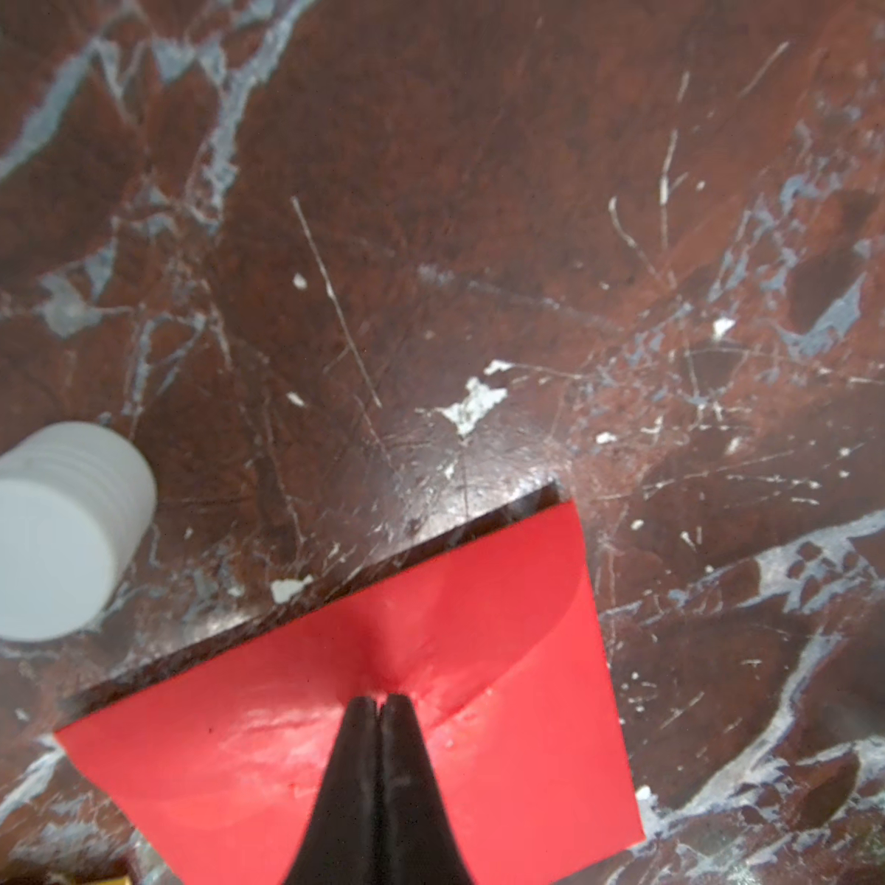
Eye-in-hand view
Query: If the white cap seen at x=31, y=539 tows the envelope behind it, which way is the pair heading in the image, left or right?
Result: left
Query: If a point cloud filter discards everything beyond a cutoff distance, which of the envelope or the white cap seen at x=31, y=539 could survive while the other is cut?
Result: the white cap
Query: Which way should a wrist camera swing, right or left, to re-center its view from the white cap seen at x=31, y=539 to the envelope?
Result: right
